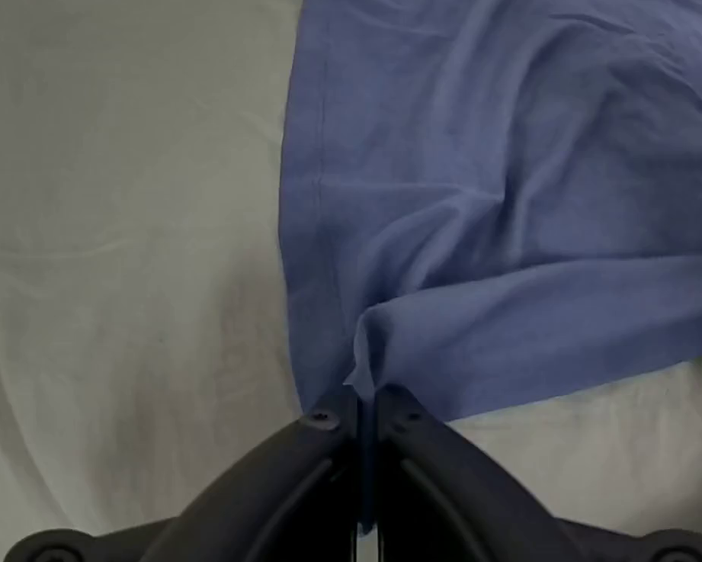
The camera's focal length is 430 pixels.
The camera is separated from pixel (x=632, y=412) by 6.0 in.
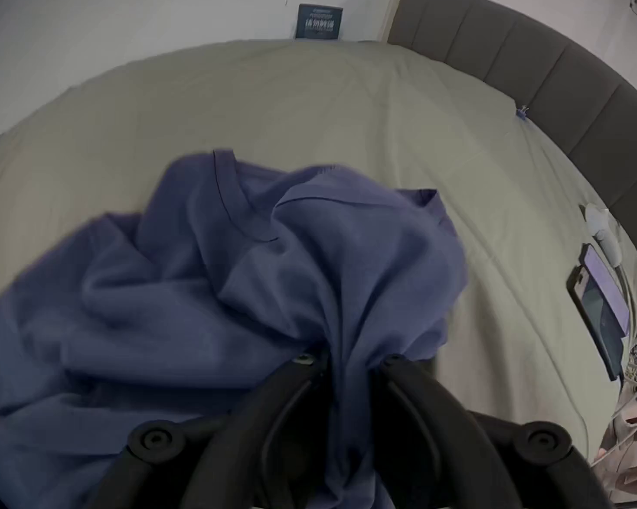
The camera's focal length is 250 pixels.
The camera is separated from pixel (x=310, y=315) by 4.5 in.
